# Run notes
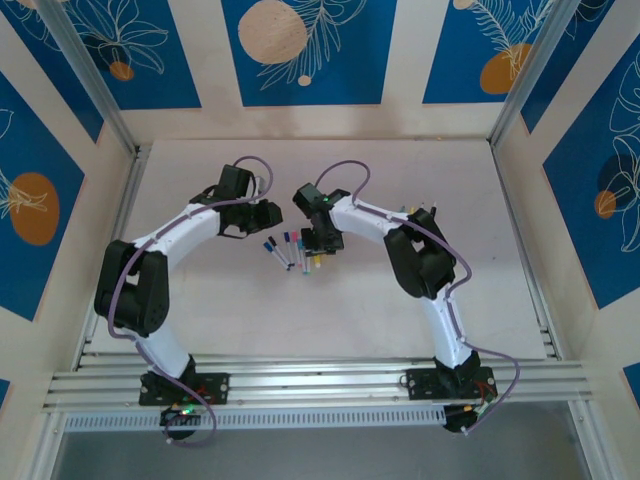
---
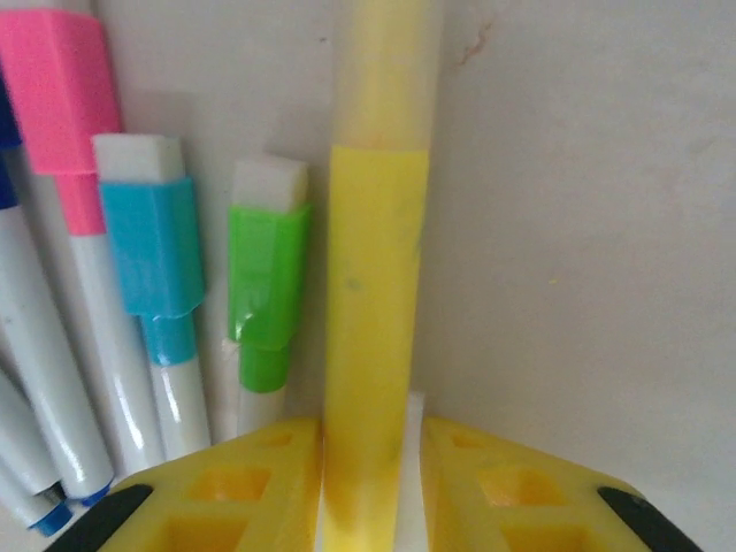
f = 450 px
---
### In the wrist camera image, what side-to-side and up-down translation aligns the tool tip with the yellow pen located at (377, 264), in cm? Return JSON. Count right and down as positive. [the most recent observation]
{"right_cm": 0.1, "down_cm": -4.3}

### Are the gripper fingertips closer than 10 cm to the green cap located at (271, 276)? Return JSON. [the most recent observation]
{"estimate": true}

